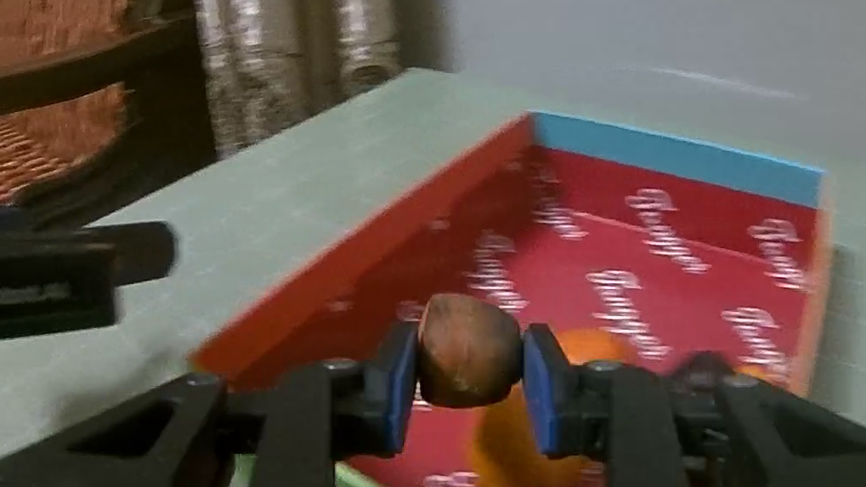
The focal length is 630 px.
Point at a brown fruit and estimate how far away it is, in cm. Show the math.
Location: (469, 353)
Edge pixels: (466, 407), (473, 297)
Apparent size = √((473 - 466)² + (407 - 297)²) = 110 px
True size ≈ 2.3 cm
Depth = focal length × true size / apparent size = 630 × 2.3 / 110 = 13.2 cm
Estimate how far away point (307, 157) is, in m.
0.447
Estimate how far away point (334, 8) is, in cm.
64.4
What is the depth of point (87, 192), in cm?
66.6
